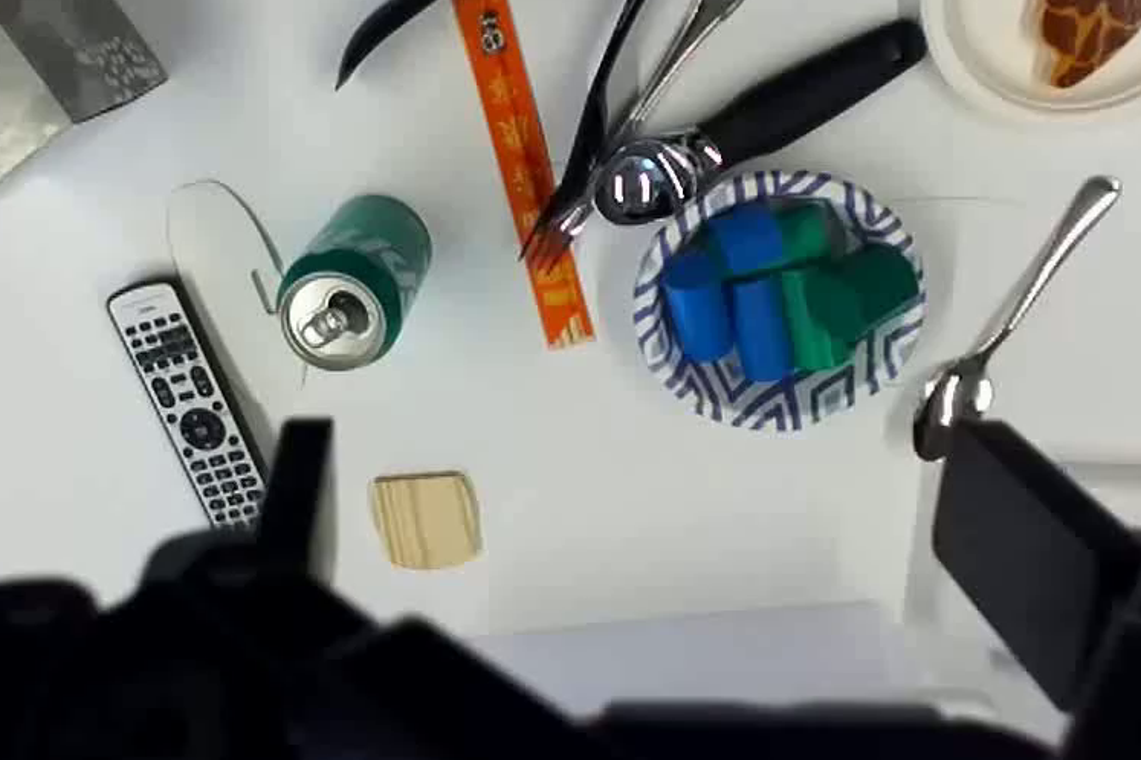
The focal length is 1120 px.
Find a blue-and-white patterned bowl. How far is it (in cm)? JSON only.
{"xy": [767, 402], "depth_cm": 63.3}
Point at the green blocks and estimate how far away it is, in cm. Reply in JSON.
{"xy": [825, 315], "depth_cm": 57.6}
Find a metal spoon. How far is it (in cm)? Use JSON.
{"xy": [1011, 315], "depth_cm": 62.6}
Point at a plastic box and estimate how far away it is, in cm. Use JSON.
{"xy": [721, 655], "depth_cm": 71.0}
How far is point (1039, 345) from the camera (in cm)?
63.2
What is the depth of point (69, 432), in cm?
75.0
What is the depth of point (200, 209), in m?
0.673
